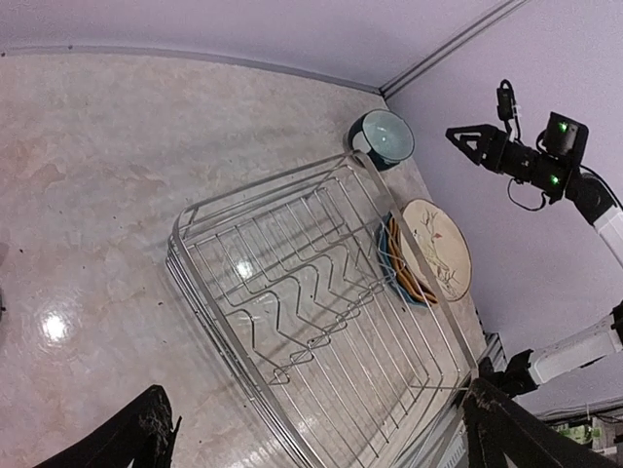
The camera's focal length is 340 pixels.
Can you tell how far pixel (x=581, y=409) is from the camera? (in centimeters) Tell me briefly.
The camera sees pixel (x=581, y=409) at a depth of 64.2 cm.
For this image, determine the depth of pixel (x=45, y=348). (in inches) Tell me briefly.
Looking through the camera, pixel (x=45, y=348) is about 9.4 in away.
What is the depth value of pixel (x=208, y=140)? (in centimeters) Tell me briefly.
The distance between the lens and pixel (x=208, y=140) is 44.8 cm.
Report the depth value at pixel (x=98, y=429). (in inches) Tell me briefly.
Relative to the camera, pixel (x=98, y=429) sits at a depth of 2.5 in.
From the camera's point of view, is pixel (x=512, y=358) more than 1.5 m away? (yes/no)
No.
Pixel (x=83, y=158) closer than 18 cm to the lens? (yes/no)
No.
